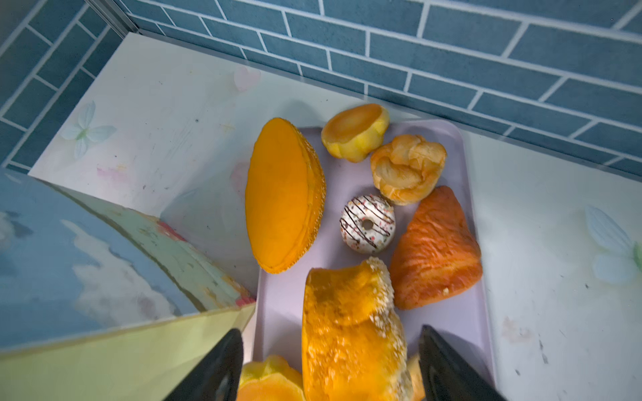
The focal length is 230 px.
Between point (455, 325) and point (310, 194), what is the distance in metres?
0.218

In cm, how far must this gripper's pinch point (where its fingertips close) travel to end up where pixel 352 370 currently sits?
10.1

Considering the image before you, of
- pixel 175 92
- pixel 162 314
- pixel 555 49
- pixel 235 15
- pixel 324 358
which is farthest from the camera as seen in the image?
pixel 175 92

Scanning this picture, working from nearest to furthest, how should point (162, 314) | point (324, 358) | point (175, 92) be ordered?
point (162, 314)
point (324, 358)
point (175, 92)

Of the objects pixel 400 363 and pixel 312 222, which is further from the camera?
pixel 312 222

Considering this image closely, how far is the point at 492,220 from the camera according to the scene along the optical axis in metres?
0.289

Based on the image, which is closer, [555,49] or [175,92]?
[555,49]

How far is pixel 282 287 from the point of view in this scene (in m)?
0.296

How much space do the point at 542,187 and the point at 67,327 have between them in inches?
17.46

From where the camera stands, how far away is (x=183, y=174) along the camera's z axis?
359mm

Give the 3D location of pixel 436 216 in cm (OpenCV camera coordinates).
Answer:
(12.3, 0.7, 25.5)

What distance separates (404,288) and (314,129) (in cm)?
24.4

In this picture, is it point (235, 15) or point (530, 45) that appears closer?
point (530, 45)

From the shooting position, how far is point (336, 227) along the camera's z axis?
0.306m

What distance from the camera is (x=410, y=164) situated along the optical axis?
271 mm

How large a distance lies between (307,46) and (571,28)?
0.287 m

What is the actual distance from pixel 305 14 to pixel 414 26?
0.138 m

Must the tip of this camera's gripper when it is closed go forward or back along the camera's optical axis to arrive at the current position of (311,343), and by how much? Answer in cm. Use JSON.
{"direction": "forward", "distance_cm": 8.2}

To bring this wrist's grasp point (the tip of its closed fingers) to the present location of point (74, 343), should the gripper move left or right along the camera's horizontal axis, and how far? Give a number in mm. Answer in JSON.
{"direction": "left", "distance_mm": 113}

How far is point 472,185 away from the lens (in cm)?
30.3

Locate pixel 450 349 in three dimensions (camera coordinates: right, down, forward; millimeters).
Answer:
(44, 47, 81)

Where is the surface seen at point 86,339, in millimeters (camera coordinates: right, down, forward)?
(-114, 57, 107)

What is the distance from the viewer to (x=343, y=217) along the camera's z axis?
0.924 ft

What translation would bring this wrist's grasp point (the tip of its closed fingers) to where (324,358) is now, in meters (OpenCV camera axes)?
(-0.001, 0.057, 0.080)

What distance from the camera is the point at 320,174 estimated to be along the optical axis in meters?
0.271

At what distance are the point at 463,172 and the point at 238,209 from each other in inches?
12.57

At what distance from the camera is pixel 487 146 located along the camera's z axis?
1.017 feet
